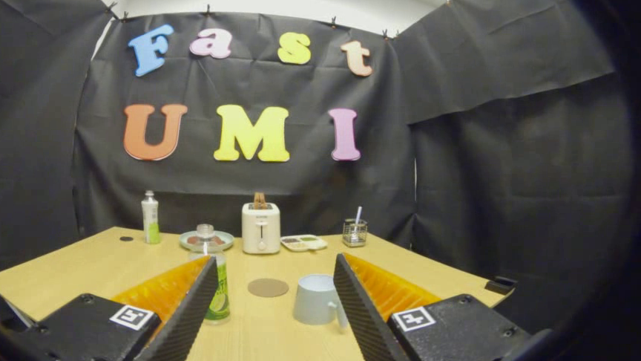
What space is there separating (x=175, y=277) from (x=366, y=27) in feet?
5.642

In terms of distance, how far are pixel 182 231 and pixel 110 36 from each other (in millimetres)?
1336

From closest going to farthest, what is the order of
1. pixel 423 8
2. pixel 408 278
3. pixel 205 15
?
pixel 408 278 → pixel 205 15 → pixel 423 8

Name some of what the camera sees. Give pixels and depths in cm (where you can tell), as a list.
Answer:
- glass lid (206, 238)
- round brown coaster (268, 287): 50.1 cm
- straw (359, 215)
- pale grey cup (314, 298): 35.7 cm
- white toaster (260, 228): 73.7 cm
- wooden table (260, 345)

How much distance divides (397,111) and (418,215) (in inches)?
26.58

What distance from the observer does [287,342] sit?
292 millimetres

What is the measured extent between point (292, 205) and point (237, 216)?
0.251m

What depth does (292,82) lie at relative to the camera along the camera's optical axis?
1.094 metres

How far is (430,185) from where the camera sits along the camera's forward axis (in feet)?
3.894

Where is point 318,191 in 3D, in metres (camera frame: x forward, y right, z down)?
(1.112, -0.008, 0.057)

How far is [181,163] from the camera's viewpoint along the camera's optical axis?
2.986ft

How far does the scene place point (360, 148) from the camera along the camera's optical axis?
3.920 ft

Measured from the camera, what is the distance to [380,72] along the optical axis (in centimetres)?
125.0

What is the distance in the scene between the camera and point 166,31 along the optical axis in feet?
2.753

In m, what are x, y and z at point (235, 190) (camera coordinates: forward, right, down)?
(0.985, -0.363, 0.053)

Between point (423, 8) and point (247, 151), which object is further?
point (423, 8)

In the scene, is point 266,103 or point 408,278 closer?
point 408,278

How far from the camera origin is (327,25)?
117.1cm
